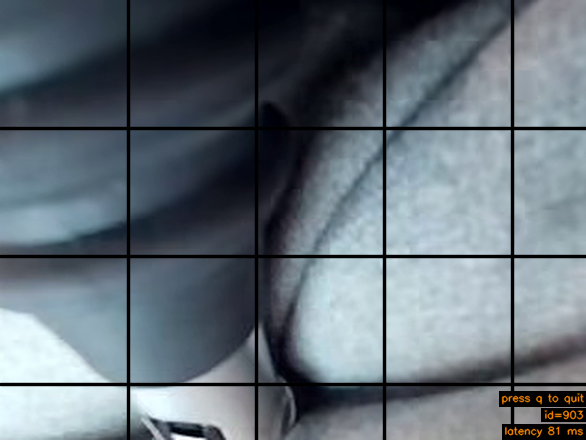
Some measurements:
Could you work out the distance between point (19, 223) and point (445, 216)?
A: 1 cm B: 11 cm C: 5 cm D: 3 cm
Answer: C
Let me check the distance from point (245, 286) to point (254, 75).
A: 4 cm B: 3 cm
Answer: B
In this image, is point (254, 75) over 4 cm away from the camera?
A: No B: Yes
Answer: B
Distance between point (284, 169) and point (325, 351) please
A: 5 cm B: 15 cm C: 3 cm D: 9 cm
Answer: C
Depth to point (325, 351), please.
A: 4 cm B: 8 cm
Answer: B
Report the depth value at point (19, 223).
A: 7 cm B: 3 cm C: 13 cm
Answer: A
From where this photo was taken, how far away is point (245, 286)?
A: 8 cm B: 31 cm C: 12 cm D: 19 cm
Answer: A
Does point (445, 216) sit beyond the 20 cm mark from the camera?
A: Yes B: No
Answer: B
